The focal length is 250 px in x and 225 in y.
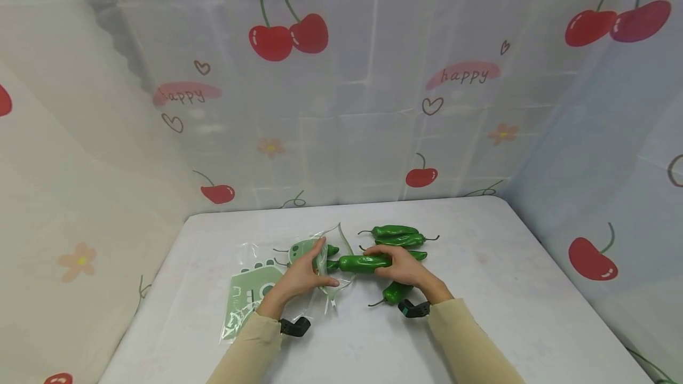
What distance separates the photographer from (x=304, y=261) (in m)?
0.534

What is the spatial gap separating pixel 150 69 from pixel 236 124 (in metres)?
0.190

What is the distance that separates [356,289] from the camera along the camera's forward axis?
0.595m

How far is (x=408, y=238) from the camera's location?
2.120 feet

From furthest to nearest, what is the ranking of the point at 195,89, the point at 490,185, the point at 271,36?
the point at 490,185 > the point at 195,89 > the point at 271,36

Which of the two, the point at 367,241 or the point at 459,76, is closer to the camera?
the point at 459,76

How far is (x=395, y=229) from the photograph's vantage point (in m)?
0.683

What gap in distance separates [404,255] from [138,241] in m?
0.645

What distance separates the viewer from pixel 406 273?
50.0cm

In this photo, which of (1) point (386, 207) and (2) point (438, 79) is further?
(1) point (386, 207)

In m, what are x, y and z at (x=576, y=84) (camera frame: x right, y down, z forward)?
(0.525, -0.264, 0.562)

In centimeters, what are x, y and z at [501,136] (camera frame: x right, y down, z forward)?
(42.4, -16.1, 66.8)

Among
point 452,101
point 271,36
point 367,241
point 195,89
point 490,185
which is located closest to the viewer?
point 271,36

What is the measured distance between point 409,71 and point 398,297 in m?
0.536

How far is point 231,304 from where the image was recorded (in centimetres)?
57.6

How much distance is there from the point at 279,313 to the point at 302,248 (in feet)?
0.643

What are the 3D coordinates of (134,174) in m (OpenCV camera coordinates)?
(-0.504, -0.049, 0.627)

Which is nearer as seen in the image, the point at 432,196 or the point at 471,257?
the point at 471,257

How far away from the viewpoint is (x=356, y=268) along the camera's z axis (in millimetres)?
578

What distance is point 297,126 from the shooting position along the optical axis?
623mm

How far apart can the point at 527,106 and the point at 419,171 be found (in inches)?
11.84

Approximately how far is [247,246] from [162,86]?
0.459 metres

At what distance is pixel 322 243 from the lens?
0.598 meters
